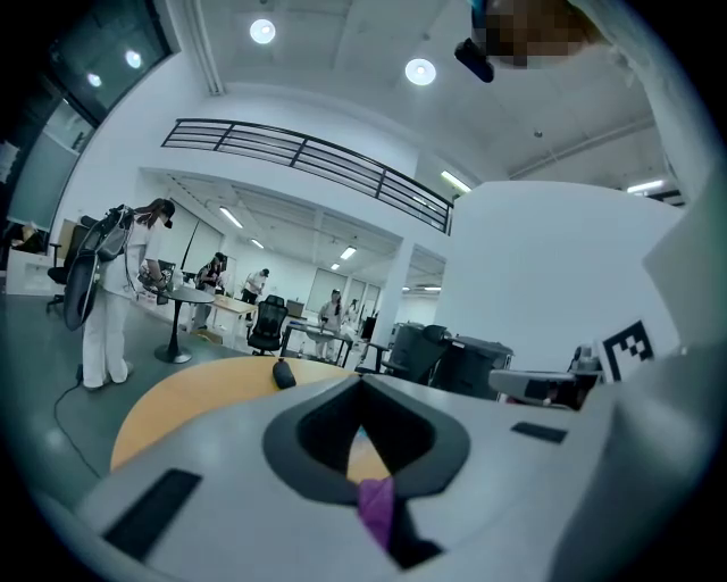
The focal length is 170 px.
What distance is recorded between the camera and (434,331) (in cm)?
154.9

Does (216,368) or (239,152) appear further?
(239,152)

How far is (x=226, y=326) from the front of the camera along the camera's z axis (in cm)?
329.9

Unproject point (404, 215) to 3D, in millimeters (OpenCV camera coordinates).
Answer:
(738, -1233, 2653)

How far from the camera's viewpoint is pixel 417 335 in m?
1.831

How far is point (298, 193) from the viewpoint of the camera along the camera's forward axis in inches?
87.22

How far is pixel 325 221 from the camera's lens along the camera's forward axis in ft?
10.856

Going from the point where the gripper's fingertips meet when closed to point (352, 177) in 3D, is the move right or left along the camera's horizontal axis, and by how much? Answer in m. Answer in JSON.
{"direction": "left", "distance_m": 0.138}

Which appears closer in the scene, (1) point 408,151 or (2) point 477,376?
(2) point 477,376

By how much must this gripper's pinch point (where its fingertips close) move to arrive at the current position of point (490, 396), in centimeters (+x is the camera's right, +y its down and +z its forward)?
(104.3, 81.0, 94.6)

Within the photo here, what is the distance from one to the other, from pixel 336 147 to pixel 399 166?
1.294 m

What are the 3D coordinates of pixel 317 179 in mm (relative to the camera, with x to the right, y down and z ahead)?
(-646, -1672, 2279)

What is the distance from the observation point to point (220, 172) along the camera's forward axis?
1870 millimetres

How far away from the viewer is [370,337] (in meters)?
3.162

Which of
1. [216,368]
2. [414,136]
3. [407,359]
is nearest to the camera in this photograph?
[216,368]

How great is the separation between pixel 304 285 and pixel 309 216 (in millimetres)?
2847

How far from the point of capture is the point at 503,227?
73.44 inches

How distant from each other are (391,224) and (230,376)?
2.677 m

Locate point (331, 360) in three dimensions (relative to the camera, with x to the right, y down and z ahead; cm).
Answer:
(-47.6, 116.0, 264.5)

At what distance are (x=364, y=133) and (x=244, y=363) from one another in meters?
4.093

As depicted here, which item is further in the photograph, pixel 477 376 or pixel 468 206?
pixel 468 206

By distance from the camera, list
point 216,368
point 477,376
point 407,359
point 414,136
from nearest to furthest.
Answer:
point 216,368 → point 477,376 → point 407,359 → point 414,136

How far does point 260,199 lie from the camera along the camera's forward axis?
288.3 cm

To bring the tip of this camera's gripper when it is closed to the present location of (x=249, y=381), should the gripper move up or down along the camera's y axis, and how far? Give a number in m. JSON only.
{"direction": "down", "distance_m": 0.271}

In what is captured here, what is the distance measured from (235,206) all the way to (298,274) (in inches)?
111.35

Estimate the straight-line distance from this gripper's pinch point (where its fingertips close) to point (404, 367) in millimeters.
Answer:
1289

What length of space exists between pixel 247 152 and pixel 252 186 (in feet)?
2.679
